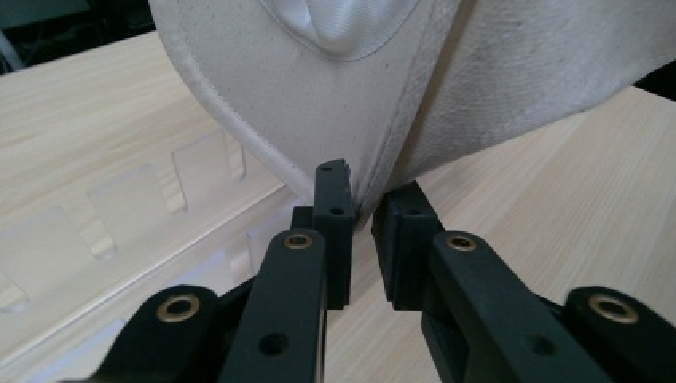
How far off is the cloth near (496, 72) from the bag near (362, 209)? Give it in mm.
I'd say 47 mm.

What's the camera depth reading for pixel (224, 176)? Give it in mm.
Estimated at 202 mm.

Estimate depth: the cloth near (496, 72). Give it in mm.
Depth: 71 mm.

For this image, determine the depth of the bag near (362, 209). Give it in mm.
97 mm from the camera.

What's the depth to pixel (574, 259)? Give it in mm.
215 mm or so.

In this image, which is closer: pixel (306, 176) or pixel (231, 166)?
Pretty sure it's pixel (306, 176).

